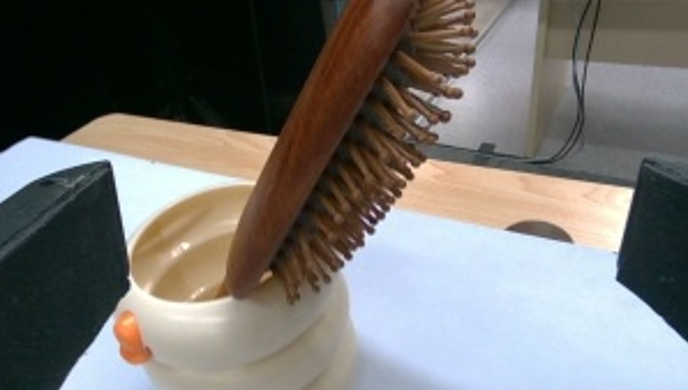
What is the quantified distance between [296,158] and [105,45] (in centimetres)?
143.0

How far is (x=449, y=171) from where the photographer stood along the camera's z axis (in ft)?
1.460

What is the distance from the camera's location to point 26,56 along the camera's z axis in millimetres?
1167

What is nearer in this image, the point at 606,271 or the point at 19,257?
the point at 19,257

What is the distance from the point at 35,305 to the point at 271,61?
55.53 inches

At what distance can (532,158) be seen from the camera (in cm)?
160.3

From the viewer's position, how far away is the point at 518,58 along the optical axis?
227.2 cm

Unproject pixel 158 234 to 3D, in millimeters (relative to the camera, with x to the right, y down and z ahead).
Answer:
(-89, 19, 239)

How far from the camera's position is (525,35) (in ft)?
8.199

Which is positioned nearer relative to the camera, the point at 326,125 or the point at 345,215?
the point at 326,125

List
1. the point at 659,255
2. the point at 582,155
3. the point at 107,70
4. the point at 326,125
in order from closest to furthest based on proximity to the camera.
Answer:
the point at 659,255, the point at 326,125, the point at 107,70, the point at 582,155

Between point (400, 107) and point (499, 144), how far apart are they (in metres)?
1.678

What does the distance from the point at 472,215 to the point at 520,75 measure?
1.931 m

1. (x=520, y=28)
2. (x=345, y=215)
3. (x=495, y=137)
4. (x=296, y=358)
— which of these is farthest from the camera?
(x=520, y=28)

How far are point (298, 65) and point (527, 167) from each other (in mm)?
767

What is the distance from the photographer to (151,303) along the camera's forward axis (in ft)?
0.635

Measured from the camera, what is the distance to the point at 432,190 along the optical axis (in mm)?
425

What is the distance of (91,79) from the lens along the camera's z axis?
133.3cm

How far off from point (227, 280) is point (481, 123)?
5.834ft

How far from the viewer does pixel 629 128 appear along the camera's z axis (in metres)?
1.661

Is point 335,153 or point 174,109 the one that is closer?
point 335,153

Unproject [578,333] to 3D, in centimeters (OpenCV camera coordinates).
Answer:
(12.7, 7.5, 27.5)

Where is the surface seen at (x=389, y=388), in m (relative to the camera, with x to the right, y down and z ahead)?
(0.023, 0.101, 0.262)
